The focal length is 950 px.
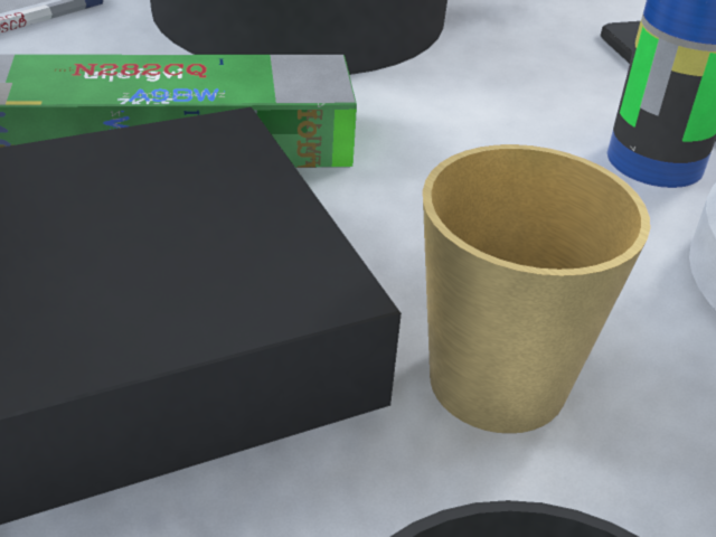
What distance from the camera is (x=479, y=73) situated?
0.577 meters

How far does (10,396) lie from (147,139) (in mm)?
151

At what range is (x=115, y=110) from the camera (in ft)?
1.468

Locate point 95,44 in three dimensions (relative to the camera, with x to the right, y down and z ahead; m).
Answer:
(-0.158, -0.135, 0.575)

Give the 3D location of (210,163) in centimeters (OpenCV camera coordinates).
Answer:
(-6.1, -4.3, 39.2)

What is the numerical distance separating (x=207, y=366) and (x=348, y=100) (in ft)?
0.662

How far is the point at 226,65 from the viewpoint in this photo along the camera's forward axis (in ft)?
1.588

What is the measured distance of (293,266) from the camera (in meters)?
0.342

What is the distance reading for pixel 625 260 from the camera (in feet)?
0.969

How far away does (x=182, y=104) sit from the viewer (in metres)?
0.451

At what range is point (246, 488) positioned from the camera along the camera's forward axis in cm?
32.3

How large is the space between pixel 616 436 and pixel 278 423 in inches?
4.96

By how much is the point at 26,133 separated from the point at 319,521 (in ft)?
0.809

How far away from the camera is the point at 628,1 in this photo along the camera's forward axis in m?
0.681

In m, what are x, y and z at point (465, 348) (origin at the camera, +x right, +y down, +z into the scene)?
(0.037, 0.027, 0.324)

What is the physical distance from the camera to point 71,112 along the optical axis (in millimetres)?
445
